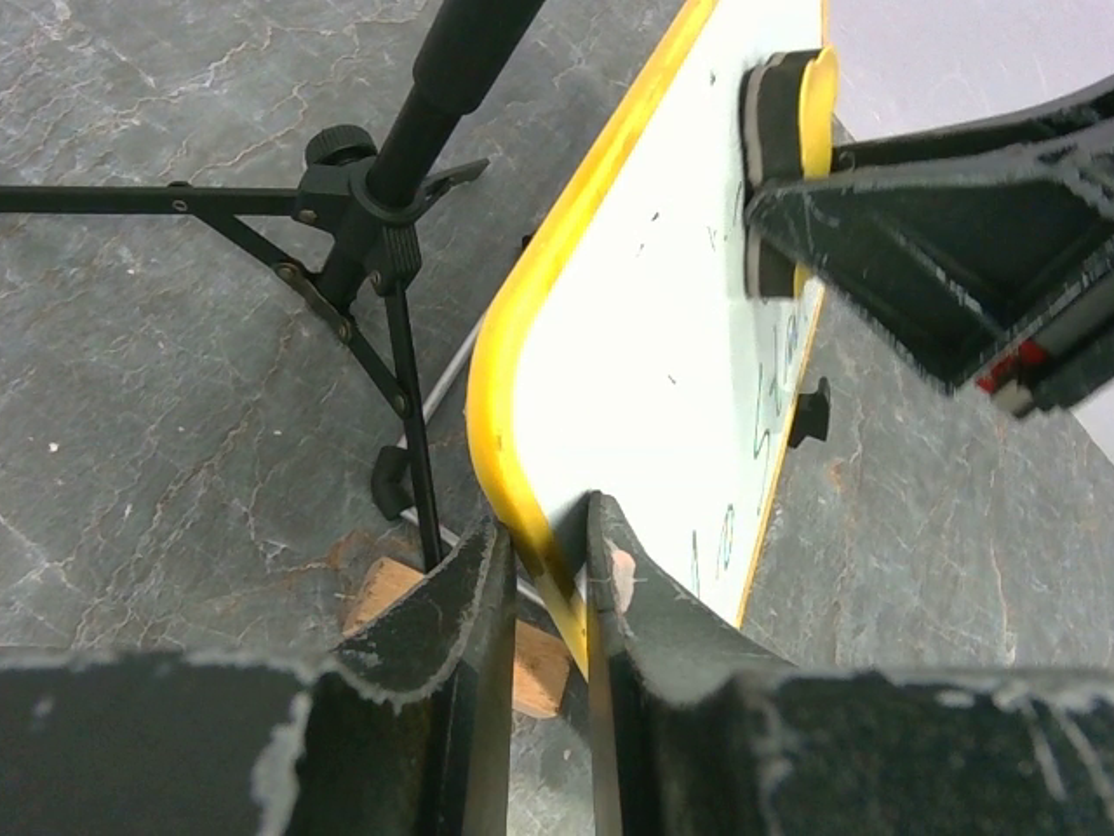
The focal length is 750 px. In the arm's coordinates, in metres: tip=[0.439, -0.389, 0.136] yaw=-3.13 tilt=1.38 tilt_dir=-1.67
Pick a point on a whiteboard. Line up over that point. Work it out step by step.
Whiteboard: pixel (637, 366)
Going straight down, the gripper lands at: (550, 513)
Offset right in the picture ≈ 0.010 m
Offset up in the picture ≈ 0.028 m
Picture right, in the arm's axes = (cos(yaw), sin(yaw)) = (cos(-3.13), sin(-3.13)) = (-1.000, -0.012)
Picture up, in the arm's axes = (-sin(yaw), cos(yaw)) = (0.012, -1.000)
Move = offset right × picture right + offset up × picture up = 0.010 × (-1.000, -0.012) + 0.028 × (0.012, -1.000) = (-0.010, -0.028) m
Target = tip + move = (0.439, -0.389) + (-0.010, -0.028) = (0.429, -0.417) m
Distance to move = √((-0.010)² + (-0.028)²) = 0.030 m
Lined up to begin with (within 0.02 m)? 0.030 ≥ 0.02, so no
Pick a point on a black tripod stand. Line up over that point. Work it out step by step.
Black tripod stand: pixel (366, 192)
Going straight down, the gripper lands at: (550, 513)
Offset right in the picture ≈ -0.037 m
Offset up in the picture ≈ 0.104 m
Picture right, in the arm's axes = (cos(yaw), sin(yaw)) = (cos(-3.13), sin(-3.13)) = (-1.000, -0.012)
Picture up, in the arm's axes = (-sin(yaw), cos(yaw)) = (0.012, -1.000)
Move = offset right × picture right + offset up × picture up = -0.037 × (-1.000, -0.012) + 0.104 × (0.012, -1.000) = (0.038, -0.104) m
Target = tip + move = (0.439, -0.389) + (0.038, -0.104) = (0.477, -0.493) m
Distance to move = √(0.038² + (-0.104)²) = 0.111 m
Lined up to begin with (within 0.02 m)? 0.111 ≥ 0.02, so no
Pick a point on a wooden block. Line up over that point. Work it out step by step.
Wooden block: pixel (540, 653)
Going straight down, the gripper lands at: (550, 513)
Offset right in the picture ≈ 0.052 m
Offset up in the picture ≈ -0.006 m
Picture right, in the arm's axes = (cos(yaw), sin(yaw)) = (cos(-3.13), sin(-3.13)) = (-1.000, -0.012)
Picture up, in the arm's axes = (-sin(yaw), cos(yaw)) = (0.012, -1.000)
Move = offset right × picture right + offset up × picture up = 0.052 × (-1.000, -0.012) + (-0.006) × (0.012, -1.000) = (-0.052, 0.005) m
Target = tip + move = (0.439, -0.389) + (-0.052, 0.005) = (0.387, -0.384) m
Distance to move = √((-0.052)² + 0.005²) = 0.052 m
Lined up to begin with (within 0.02 m)? 0.052 ≥ 0.02, so no
